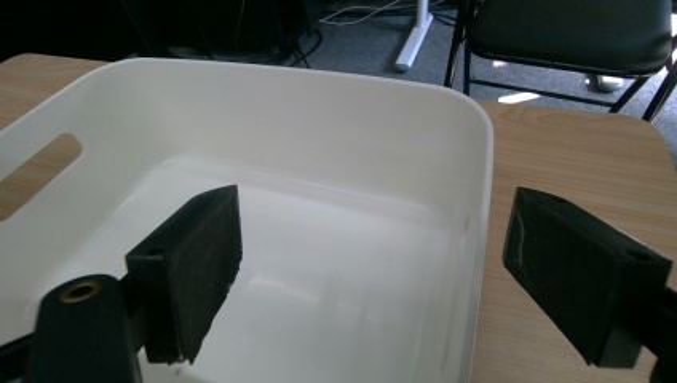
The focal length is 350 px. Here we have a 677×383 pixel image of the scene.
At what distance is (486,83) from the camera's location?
3.837 ft

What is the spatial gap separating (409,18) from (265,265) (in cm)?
186.2

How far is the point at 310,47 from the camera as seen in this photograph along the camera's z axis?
5.594 feet

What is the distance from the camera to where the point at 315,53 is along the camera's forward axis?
1.66m

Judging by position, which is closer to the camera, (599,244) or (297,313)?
(599,244)

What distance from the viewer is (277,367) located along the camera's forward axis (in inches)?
7.54

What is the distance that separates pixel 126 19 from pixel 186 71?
1.38m

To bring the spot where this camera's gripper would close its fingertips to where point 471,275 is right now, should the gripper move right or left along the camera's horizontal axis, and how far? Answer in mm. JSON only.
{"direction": "right", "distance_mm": 29}

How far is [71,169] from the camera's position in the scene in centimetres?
24.5

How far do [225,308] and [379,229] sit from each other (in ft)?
0.37

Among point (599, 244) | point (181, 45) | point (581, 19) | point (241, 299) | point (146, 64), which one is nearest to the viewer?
point (599, 244)

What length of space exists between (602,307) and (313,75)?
0.609ft

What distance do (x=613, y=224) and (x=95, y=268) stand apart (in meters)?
0.36

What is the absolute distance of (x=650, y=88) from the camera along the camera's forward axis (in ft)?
3.90

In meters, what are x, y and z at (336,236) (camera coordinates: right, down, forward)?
(-0.001, 0.032, 0.242)

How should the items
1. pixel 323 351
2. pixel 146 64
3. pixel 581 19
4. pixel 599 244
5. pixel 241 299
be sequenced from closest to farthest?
pixel 599 244
pixel 323 351
pixel 241 299
pixel 146 64
pixel 581 19

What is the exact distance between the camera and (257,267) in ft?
0.77

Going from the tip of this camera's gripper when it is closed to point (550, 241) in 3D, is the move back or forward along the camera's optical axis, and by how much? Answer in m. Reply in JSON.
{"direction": "back", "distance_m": 0.033}

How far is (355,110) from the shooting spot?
218 millimetres

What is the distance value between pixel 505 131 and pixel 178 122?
0.28m

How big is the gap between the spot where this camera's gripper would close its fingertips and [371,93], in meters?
0.11

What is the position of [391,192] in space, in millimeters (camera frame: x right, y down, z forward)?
(39, 1, 253)

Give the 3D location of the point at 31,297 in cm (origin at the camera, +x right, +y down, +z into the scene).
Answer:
(-21.0, 7.3, 23.6)

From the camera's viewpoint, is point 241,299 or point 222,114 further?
point 222,114

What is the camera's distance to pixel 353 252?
233mm

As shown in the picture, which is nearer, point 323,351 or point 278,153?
point 323,351

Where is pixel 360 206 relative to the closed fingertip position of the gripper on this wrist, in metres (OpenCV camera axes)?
(0.007, 0.005, 0.144)
